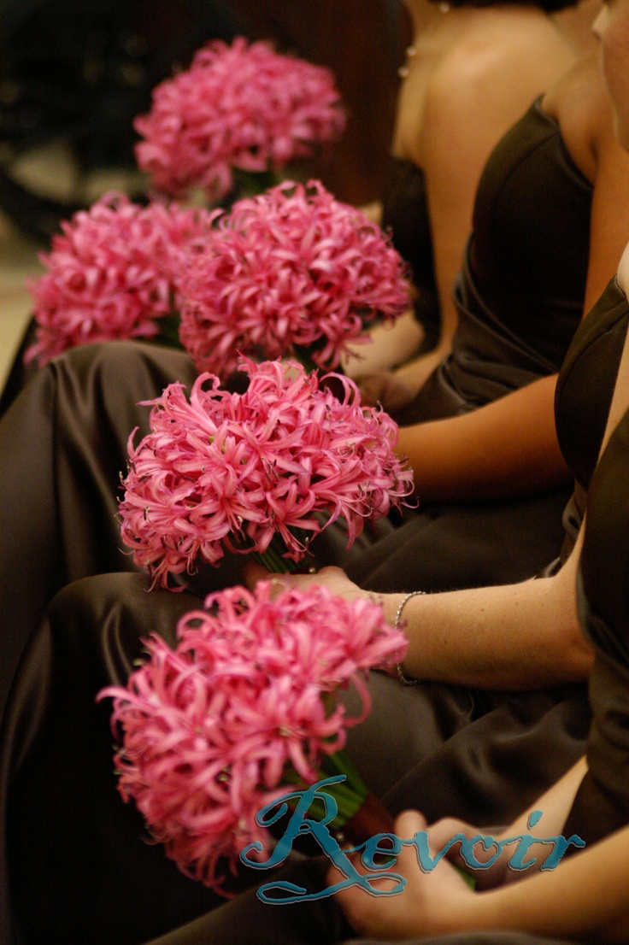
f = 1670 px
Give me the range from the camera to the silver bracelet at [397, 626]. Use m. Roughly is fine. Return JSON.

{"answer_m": 1.17}

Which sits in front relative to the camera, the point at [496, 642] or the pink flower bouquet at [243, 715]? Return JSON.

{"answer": "pink flower bouquet at [243, 715]"}

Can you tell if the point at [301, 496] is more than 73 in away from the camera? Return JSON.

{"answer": false}

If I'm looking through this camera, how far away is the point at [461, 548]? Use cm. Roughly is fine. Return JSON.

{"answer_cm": 142}

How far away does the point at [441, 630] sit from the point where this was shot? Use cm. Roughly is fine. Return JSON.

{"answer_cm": 119}

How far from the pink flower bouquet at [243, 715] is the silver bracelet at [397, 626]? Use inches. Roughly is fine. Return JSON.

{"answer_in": 10}

